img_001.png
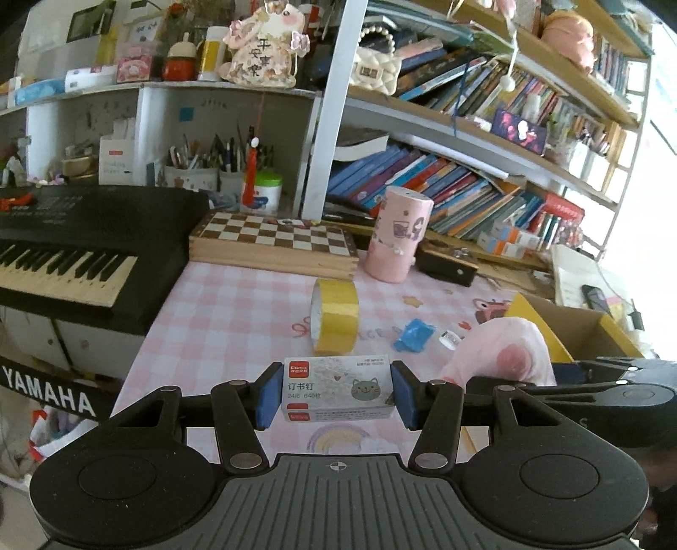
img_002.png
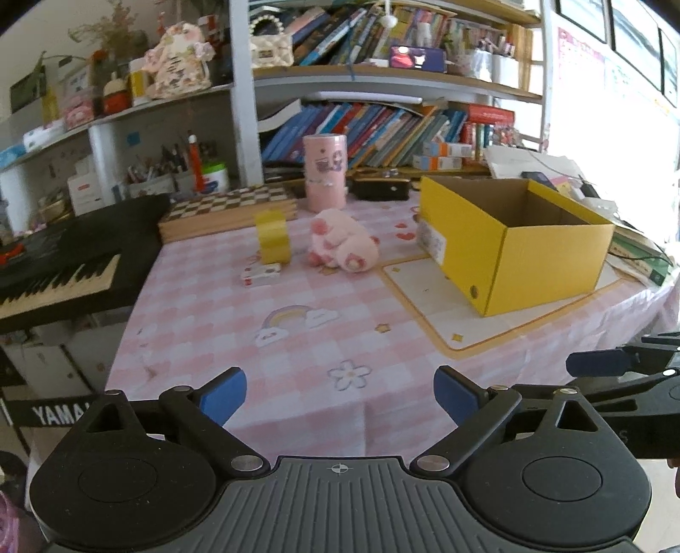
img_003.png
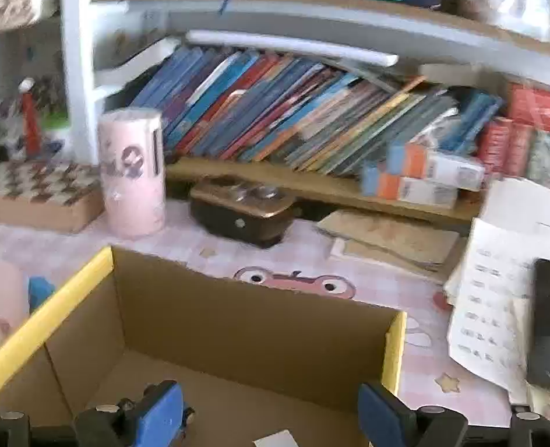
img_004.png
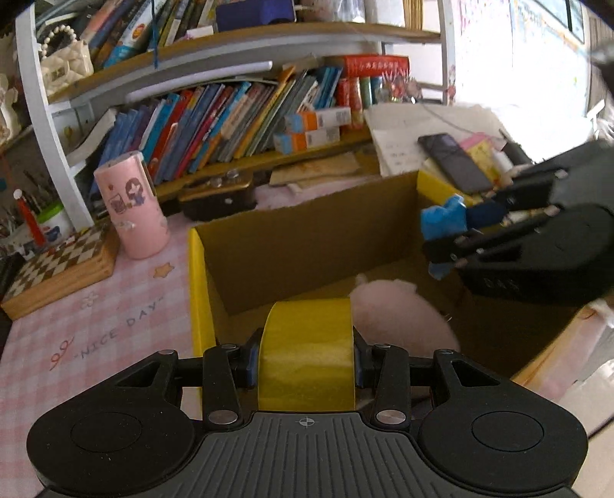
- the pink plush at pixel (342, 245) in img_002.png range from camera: 42.7 centimetres
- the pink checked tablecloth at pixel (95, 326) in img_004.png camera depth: 31.0 centimetres
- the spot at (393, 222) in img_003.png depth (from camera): 64.1 centimetres
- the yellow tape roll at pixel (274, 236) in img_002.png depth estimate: 43.0 centimetres
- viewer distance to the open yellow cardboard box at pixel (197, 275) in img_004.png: 19.1 centimetres
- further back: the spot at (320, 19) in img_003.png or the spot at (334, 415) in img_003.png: the spot at (320, 19) in img_003.png
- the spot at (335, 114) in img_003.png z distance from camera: 66.9 centimetres
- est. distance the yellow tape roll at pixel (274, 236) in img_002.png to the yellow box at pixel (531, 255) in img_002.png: 33.3 centimetres
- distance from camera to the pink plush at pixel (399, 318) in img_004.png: 18.5 centimetres
